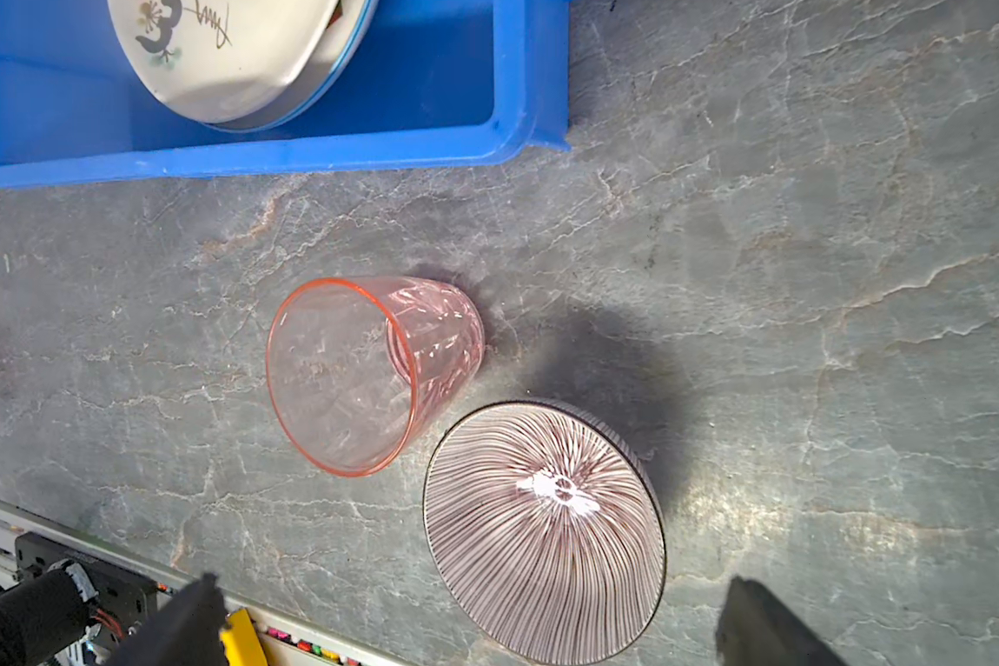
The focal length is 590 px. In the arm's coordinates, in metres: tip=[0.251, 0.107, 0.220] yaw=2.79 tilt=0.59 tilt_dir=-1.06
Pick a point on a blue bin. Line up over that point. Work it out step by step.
Blue bin: at (453, 84)
Spot straight below the gripper: (662, 350)
Offset right in the image ≈ -0.110 m
Offset up in the image ≈ 0.125 m
Image right, in the arm's axes = (cos(yaw), sin(yaw)) = (cos(2.79), sin(2.79)) = (-0.939, 0.344)
Image up, in the arm's axes = (-sin(yaw), cos(yaw)) = (-0.344, -0.939)
Move = offset right · image right + offset up · image up = -0.110 · (-0.939, 0.344) + 0.125 · (-0.344, -0.939) = (0.060, -0.155) m
New position = tip + move = (0.251, 0.107) + (0.060, -0.155) = (0.311, -0.048) m
Length of the move = √(0.060² + (-0.155)²) = 0.166 m
Already lined up (within 0.02 m)? 0.166 ≥ 0.02, so no
